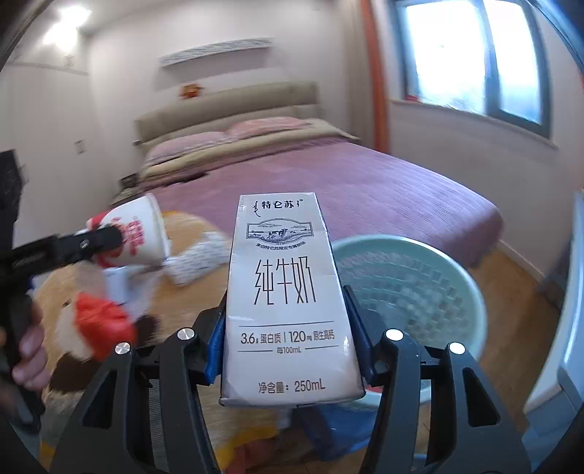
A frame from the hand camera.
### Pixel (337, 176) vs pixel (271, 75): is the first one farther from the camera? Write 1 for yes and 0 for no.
0

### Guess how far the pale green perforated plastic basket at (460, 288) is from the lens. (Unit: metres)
0.25

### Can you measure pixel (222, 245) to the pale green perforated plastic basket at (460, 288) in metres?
0.35

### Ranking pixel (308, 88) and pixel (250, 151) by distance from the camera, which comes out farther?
pixel (308, 88)

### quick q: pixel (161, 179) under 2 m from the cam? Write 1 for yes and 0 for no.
1

